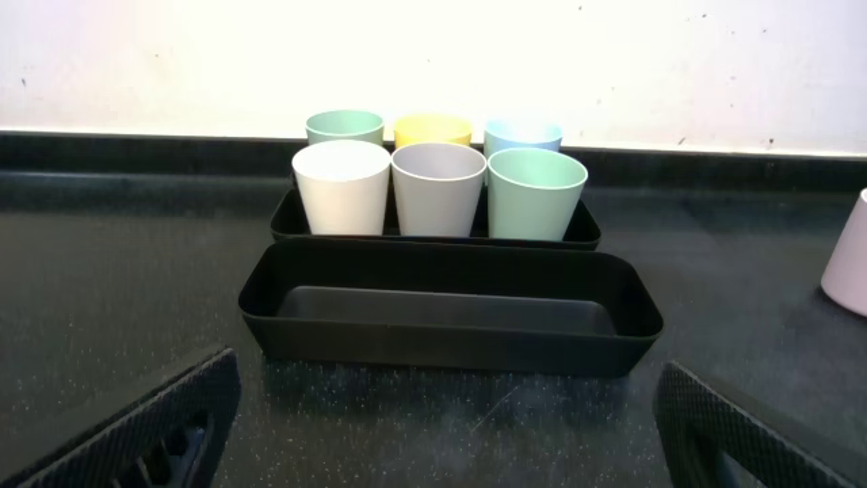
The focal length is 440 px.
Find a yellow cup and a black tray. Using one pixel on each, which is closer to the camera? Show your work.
Yellow cup: at (426, 128), depth ~ 41.8 cm
Black tray: at (354, 300), depth ~ 34.1 cm
Depths: 34.1 < 41.8
Answer: black tray
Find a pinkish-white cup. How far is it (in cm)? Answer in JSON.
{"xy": [844, 278], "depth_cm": 35.4}
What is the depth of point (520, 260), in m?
0.331
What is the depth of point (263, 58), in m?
0.459
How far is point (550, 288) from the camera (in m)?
0.342
